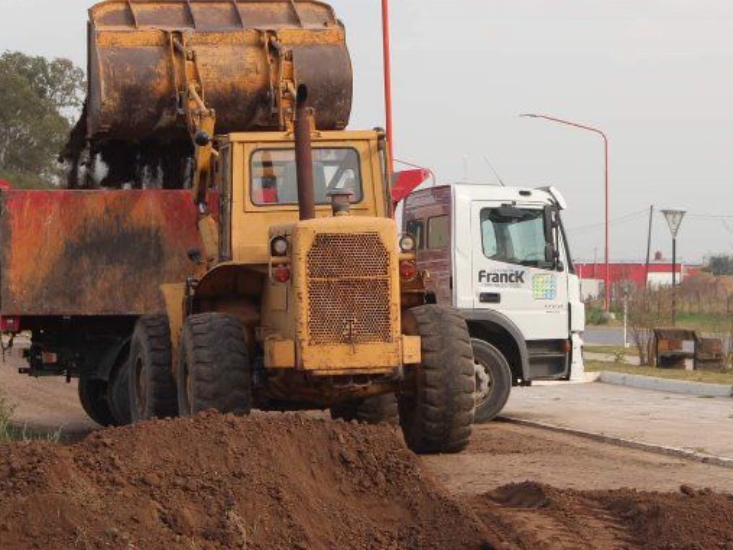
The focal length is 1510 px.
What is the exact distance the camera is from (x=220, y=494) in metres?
8.81

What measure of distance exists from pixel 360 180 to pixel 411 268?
93 cm

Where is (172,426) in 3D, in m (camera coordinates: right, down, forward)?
(-1.25, 0.97, 9.76)

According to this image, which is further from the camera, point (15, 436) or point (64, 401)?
point (64, 401)

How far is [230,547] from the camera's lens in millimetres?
8158

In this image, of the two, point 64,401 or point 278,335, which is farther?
point 64,401

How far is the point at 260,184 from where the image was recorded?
43.7 ft

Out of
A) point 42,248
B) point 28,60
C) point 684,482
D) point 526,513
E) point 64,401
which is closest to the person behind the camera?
point 526,513

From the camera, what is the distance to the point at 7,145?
64592mm

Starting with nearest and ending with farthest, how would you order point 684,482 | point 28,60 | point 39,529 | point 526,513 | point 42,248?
point 39,529, point 526,513, point 684,482, point 42,248, point 28,60

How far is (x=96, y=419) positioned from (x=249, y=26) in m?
5.05

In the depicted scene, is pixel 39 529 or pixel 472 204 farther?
pixel 472 204

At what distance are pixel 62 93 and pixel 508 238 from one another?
5319 cm

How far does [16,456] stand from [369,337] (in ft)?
13.8

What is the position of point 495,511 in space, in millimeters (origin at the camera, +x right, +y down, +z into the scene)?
(840, 1544, 9841)

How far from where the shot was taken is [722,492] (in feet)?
34.8

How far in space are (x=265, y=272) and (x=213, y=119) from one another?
78.8 inches

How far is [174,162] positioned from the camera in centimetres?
1684

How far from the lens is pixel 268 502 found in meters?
8.82

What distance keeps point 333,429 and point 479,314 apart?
611 centimetres

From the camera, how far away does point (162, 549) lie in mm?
7679

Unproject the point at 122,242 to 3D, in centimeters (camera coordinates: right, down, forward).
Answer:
(-254, -34, 1582)

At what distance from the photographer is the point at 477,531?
28.7 ft
